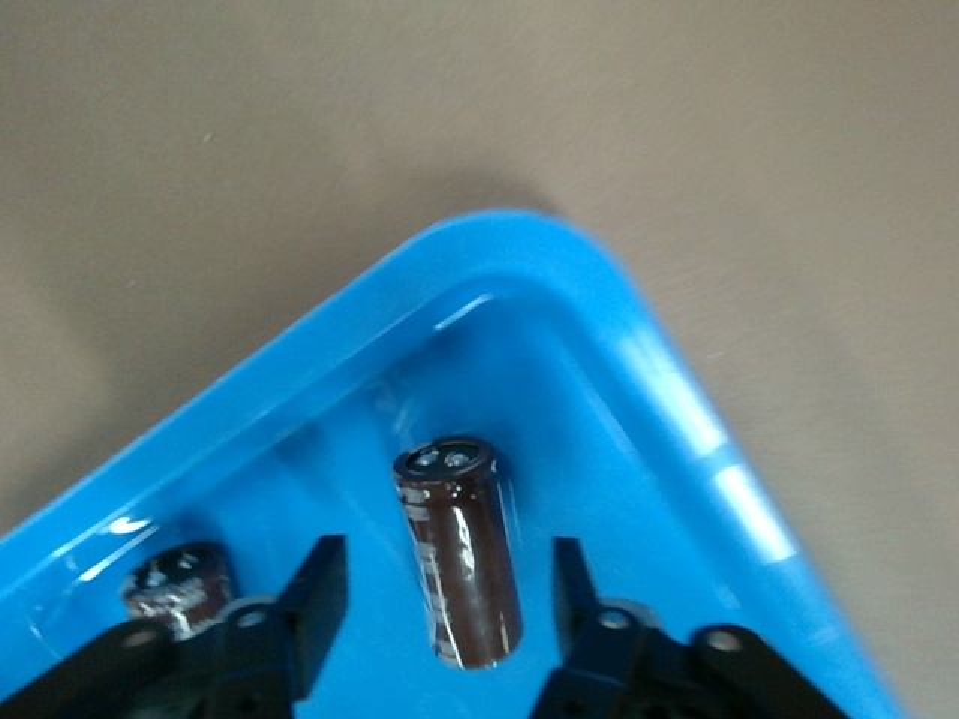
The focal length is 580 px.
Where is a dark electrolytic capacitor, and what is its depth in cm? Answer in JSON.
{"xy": [447, 487], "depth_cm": 14.8}
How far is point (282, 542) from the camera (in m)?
0.189
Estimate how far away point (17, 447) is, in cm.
19.1
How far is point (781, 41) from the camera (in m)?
0.145
